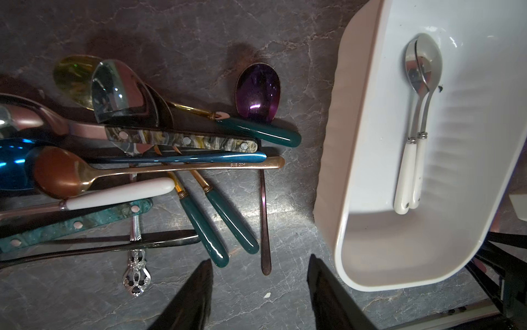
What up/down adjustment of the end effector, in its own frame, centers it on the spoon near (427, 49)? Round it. up by 10 cm
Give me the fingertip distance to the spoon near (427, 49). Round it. ~24 cm
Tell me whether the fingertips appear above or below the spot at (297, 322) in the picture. above
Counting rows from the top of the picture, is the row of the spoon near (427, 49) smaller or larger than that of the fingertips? smaller
